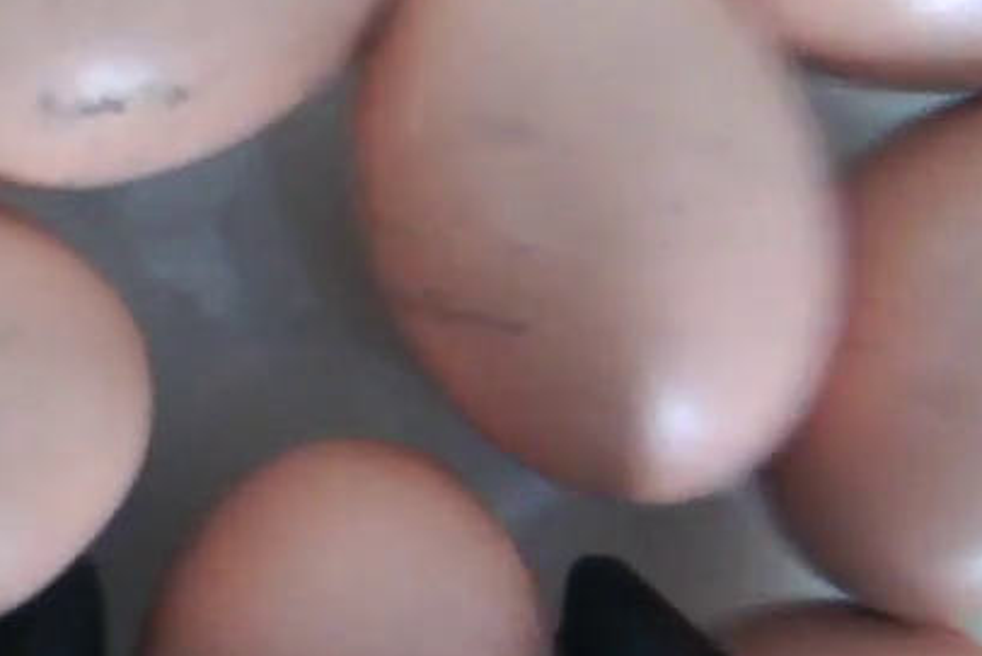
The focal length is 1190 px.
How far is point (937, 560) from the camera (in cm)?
11.1
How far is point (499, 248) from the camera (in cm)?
9.5
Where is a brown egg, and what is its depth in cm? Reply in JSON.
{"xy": [601, 223], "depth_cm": 9.2}
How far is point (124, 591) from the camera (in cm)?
13.5
